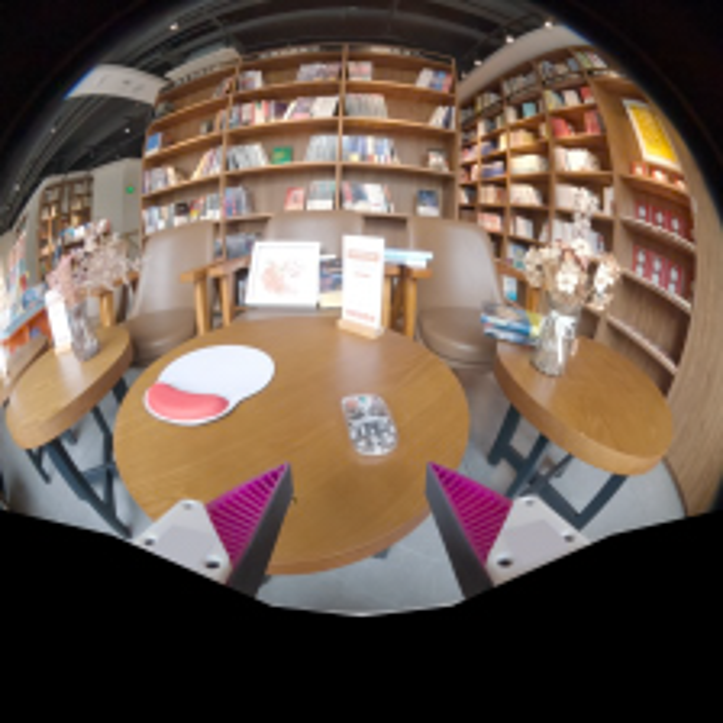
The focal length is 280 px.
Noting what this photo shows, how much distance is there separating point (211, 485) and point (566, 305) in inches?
25.57

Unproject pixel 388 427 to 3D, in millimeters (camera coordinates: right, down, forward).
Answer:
(34, 85, 351)

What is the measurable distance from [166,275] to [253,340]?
957mm

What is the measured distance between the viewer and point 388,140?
1574 millimetres

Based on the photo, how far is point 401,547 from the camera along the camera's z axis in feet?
2.22

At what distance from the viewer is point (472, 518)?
93mm

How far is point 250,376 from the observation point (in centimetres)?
46.8

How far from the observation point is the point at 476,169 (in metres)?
3.07

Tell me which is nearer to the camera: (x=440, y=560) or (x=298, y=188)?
(x=440, y=560)

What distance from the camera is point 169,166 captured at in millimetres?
1591

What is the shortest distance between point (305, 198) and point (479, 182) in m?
2.64

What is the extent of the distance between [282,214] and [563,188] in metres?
2.23

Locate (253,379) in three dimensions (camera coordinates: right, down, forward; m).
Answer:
(-0.185, 0.032, 0.459)

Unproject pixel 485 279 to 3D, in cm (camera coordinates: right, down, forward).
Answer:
(60.1, -39.4, 124.0)

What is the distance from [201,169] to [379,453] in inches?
94.67

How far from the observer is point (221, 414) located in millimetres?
368

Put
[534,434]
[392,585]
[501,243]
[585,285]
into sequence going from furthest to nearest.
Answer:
[501,243] → [534,434] → [392,585] → [585,285]

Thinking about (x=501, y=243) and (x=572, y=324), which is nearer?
(x=572, y=324)

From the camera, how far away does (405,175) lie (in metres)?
1.95

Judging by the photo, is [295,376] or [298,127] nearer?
[295,376]

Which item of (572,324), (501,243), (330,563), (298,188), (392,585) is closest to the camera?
(330,563)

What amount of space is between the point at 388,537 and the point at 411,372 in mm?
313

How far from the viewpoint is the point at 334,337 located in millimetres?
628
